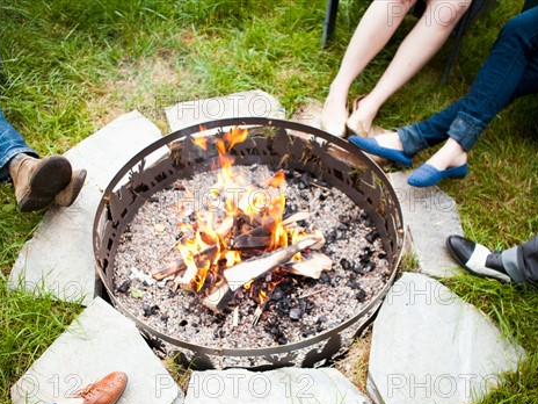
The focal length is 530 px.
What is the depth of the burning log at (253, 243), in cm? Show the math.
Endpoints: (231, 242), (271, 242)
Real size: about 17.0 cm
Size in the image = 271 - 231 = 40 px
Distance from the camera = focal length * real size / size in the image = 530 * 17.0 / 40 = 225.2 cm
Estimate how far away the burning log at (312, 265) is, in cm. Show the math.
Endpoints: (290, 262), (330, 270)
Real size: about 17.4 cm
Size in the image = sqrt((330 - 290)^2 + (270 - 262)^2) = 41 px
Distance from the camera = focal length * real size / size in the image = 530 * 17.4 / 41 = 224.9 cm
